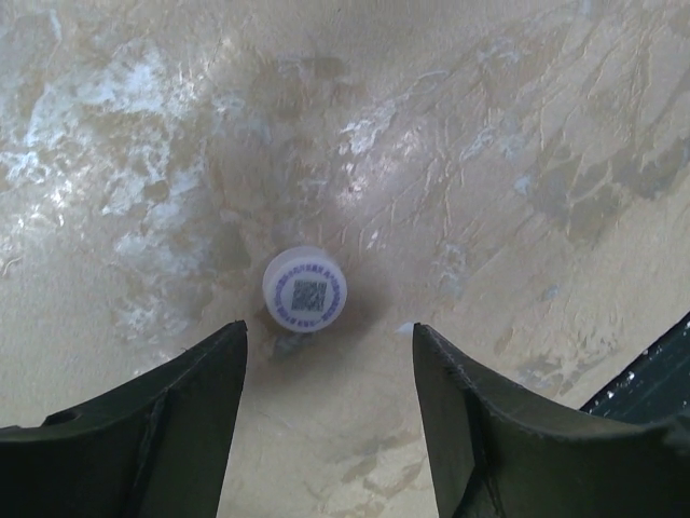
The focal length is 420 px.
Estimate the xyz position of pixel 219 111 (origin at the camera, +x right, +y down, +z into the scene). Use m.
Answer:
(-0.043, -0.049, 0.137)

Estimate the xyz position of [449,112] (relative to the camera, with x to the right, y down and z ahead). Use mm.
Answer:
(36, -55, 155)

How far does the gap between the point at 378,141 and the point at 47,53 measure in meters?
0.10

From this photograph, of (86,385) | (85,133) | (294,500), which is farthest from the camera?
(294,500)

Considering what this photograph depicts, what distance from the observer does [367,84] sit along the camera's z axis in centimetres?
14.6

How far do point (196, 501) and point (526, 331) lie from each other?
6.06 inches

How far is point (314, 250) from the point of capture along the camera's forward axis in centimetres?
15.7

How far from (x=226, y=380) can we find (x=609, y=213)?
17.4 centimetres

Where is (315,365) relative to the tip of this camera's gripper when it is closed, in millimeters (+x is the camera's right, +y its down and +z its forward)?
(-7, 18, 25)

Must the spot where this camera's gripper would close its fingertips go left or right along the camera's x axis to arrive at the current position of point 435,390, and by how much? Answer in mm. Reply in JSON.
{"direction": "right", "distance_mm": 31}

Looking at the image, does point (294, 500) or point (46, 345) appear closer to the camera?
point (46, 345)

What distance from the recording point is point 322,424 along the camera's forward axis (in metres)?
0.18

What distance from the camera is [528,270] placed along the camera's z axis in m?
0.18

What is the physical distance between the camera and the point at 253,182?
14.6cm

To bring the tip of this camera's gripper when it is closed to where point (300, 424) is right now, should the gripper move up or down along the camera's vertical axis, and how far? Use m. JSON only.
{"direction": "down", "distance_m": 0.045}

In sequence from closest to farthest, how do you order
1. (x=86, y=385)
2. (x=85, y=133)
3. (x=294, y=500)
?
1. (x=85, y=133)
2. (x=86, y=385)
3. (x=294, y=500)

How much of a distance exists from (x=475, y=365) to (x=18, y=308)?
0.484 ft

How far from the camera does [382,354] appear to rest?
0.588 feet

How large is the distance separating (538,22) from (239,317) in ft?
0.51

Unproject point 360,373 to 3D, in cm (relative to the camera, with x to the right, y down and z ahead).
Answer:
(0.4, 4.8, 17.9)

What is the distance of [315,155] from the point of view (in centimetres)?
14.9

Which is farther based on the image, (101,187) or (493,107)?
(493,107)

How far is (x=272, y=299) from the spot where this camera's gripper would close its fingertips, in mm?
23

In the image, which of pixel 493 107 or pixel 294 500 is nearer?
pixel 493 107

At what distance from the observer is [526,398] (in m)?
0.08

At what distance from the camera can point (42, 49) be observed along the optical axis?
121 mm

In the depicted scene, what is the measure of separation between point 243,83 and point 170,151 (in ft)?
0.11
